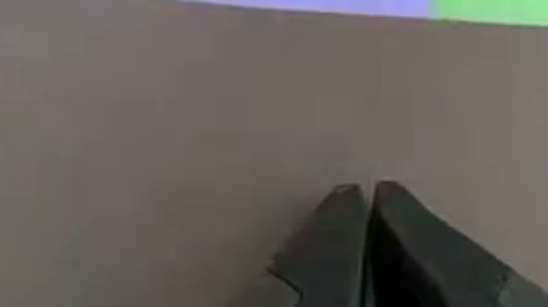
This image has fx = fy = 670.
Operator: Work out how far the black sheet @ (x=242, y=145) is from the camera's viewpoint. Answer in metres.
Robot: Roughly 0.126 m.
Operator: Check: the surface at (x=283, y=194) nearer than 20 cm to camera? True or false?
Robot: True.
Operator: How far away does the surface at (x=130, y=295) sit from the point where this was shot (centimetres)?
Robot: I'd estimate 11.4 cm.
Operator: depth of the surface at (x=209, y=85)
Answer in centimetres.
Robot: Looks like 12.9 cm.
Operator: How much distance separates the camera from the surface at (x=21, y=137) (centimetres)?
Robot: Somewhere near 12.0 cm.
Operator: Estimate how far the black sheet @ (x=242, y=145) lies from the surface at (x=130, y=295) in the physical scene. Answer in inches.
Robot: Roughly 1.3 in in a straight line.
